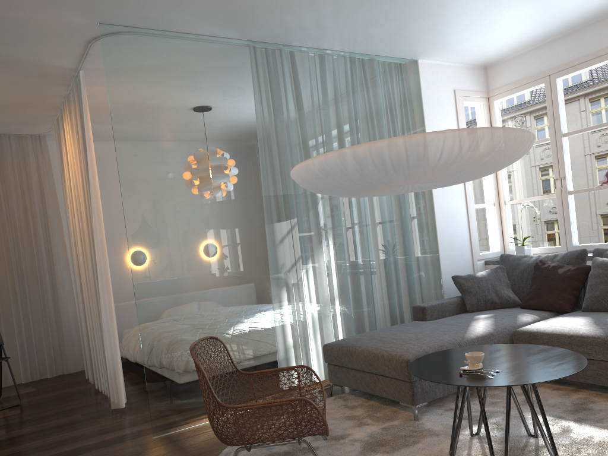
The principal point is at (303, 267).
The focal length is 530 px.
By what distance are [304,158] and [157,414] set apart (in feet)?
7.35

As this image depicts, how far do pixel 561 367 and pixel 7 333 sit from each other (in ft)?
18.1

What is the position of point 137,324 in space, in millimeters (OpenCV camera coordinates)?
(-2010, 688, 6337)

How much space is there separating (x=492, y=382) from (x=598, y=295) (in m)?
2.02

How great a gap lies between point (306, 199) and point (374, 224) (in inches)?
28.2

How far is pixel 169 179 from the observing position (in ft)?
12.0

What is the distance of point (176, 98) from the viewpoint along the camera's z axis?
3.71 metres

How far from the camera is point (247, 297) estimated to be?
3951 millimetres

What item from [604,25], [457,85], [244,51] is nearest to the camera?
[244,51]

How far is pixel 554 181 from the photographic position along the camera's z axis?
4886 millimetres

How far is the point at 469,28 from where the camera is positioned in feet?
14.2

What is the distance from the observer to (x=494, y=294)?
14.8ft

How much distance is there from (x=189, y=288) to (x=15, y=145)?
350 centimetres

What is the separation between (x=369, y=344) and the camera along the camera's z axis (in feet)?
12.2

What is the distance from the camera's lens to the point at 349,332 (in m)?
4.43

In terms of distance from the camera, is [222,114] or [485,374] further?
[222,114]

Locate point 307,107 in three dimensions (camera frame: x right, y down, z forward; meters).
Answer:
(0.03, -1.31, 4.28)

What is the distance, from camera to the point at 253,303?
3.98 meters

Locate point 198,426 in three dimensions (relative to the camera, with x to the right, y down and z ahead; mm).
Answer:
(-741, 1119, 3694)

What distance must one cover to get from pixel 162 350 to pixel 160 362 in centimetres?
8

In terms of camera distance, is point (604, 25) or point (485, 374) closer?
point (485, 374)

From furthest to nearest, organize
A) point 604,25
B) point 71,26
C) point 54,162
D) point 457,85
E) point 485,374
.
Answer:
point 54,162
point 457,85
point 604,25
point 71,26
point 485,374

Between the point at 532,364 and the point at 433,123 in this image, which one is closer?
the point at 532,364
